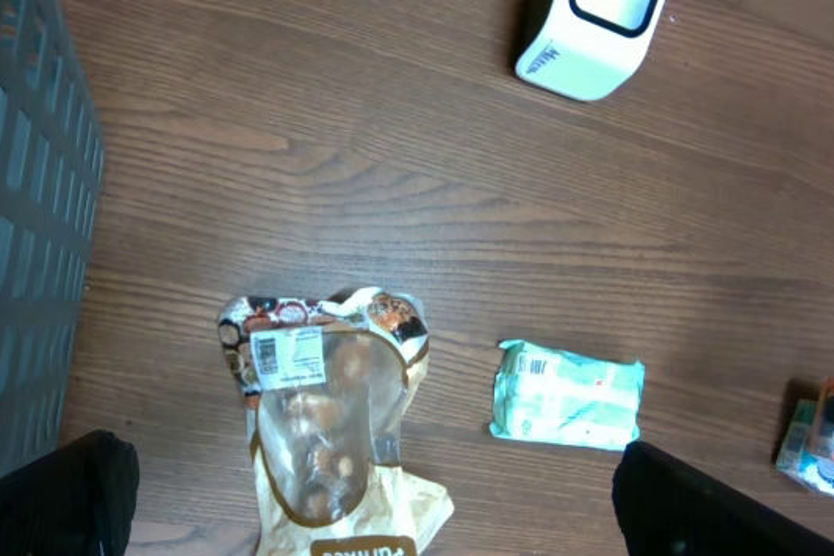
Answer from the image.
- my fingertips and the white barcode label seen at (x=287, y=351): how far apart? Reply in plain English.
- Distance from the fingertips to the white barcode label seen at (x=287, y=351): 25.2cm.
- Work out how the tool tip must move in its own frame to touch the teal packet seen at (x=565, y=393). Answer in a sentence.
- It's 15.1cm to the right, 17.9cm down and 24.7cm forward in the gripper's frame.
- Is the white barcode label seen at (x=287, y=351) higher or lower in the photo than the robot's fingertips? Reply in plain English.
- In the photo, the white barcode label seen at (x=287, y=351) appears higher than the robot's fingertips.
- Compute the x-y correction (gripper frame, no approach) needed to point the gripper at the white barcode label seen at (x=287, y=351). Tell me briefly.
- Shift 5.7cm to the left and 11.8cm down.
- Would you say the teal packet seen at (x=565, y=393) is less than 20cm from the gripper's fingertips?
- no
